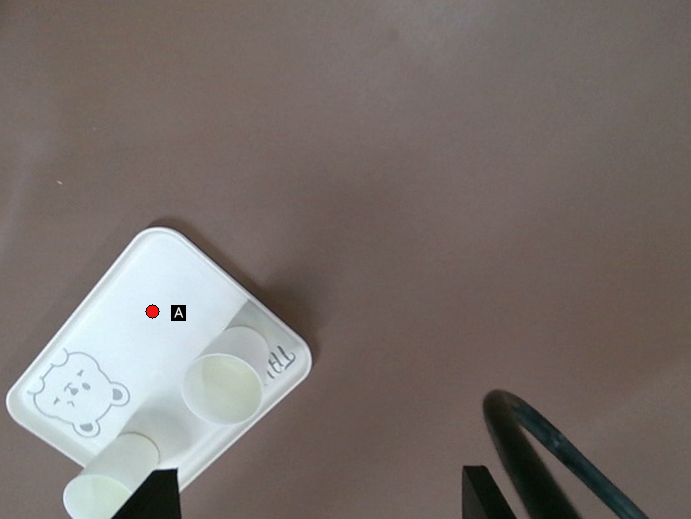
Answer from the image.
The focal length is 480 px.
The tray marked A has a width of 22.2 cm.
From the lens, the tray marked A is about 49.6 cm away.
